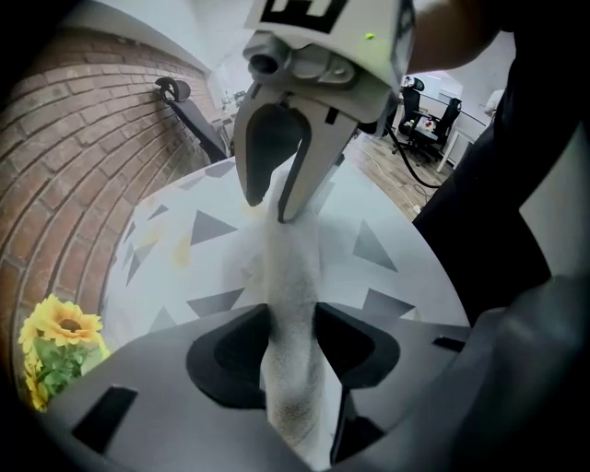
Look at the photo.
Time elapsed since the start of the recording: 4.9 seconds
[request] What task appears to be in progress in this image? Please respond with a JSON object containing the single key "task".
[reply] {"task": "handling a piece of white cloth with grippers above a table"}
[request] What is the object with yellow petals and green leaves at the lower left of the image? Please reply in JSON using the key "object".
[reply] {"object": "flowers"}
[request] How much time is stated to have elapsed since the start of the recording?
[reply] 4.9 seconds
[request] From the camera, how far is the white towel at (293, 276), in inches? Number only.
[reply] 4.4
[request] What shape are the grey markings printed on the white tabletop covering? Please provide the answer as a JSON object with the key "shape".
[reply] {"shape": "triangle"}
